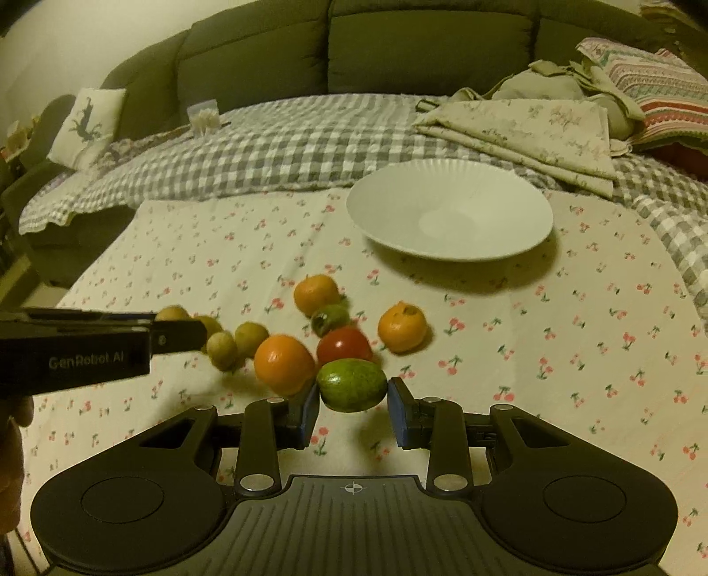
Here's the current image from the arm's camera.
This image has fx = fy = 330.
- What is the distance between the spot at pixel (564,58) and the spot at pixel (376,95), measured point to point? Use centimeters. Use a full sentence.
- The vector from the spot at pixel (564,58) to the spot at pixel (376,95) has a length of 53 cm.
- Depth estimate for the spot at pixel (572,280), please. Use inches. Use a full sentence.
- In this image, the depth of the spot at pixel (572,280) is roughly 10 in.
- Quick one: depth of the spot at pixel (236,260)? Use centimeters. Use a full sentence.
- The depth of the spot at pixel (236,260) is 35 cm.
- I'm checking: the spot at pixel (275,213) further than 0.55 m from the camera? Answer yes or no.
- No
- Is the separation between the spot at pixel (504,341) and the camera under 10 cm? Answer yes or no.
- No
